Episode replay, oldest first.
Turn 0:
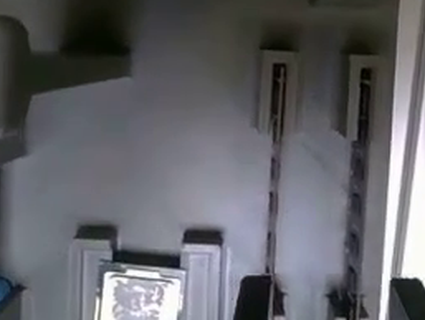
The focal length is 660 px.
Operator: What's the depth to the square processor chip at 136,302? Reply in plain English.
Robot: The camera is separated from the square processor chip at 136,302 by 29.1 cm.
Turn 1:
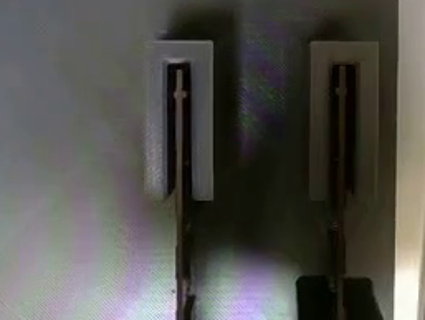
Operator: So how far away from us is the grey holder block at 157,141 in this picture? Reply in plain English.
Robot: In this image, the depth of the grey holder block at 157,141 is roughly 14.8 cm.
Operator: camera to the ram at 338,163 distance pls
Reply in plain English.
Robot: The distance between the lens and the ram at 338,163 is 14.8 cm.
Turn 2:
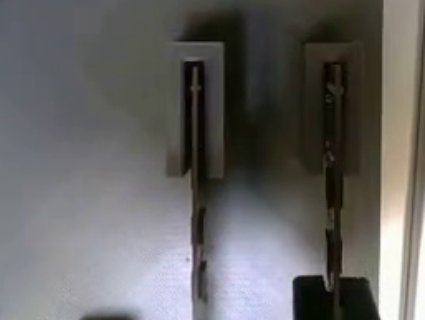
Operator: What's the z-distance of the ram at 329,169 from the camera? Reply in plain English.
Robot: The z-distance from the camera to the ram at 329,169 is 18.5 cm.
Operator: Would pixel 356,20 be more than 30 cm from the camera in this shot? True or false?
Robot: False
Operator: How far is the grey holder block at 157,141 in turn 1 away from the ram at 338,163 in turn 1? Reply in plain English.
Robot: A straight line from the grey holder block at 157,141 in turn 1 to the ram at 338,163 in turn 1 would be 4.1 cm long.
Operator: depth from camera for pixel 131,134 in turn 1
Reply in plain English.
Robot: Measured from the camera, pixel 131,134 in turn 1 is 16.6 cm away.
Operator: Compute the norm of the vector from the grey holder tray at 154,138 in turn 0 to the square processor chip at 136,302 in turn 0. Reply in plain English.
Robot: Straight-line distance, the grey holder tray at 154,138 in turn 0 to the square processor chip at 136,302 in turn 0: 7.0 cm.
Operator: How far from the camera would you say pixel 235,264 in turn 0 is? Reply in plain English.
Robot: From where the picture was taken, pixel 235,264 in turn 0 is about 29.8 cm away.
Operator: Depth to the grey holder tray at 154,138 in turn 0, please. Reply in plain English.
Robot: The image puts the grey holder tray at 154,138 in turn 0 at a depth of 29.0 cm.
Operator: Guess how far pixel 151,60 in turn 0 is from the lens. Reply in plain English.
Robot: The distance from the camera to pixel 151,60 in turn 0 is 28.5 cm.
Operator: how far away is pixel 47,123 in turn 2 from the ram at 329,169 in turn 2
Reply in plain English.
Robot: Measured point to point, the ram at 329,169 in turn 2 and pixel 47,123 in turn 2 are 8.3 cm apart.
